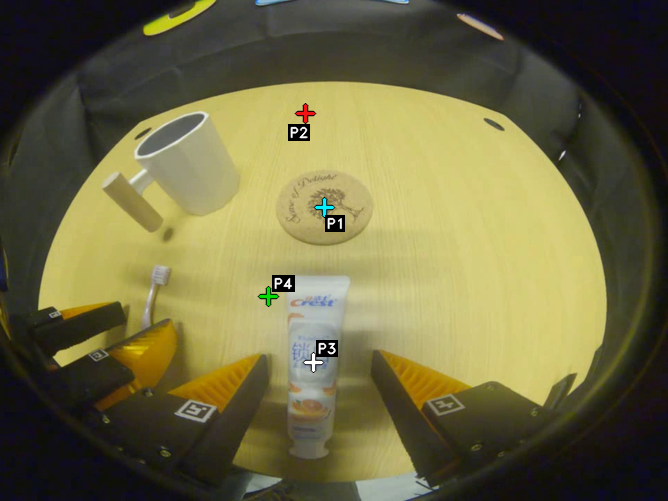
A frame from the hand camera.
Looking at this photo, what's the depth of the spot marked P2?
The camera is 30.4 centimeters from the spot marked P2.

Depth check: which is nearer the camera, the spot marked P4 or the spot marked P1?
the spot marked P4

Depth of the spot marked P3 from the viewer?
Looks like 12.4 centimeters.

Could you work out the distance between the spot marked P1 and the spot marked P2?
They're about 24.4 centimeters apart.

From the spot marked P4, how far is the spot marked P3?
That's roughly 6.8 centimeters.

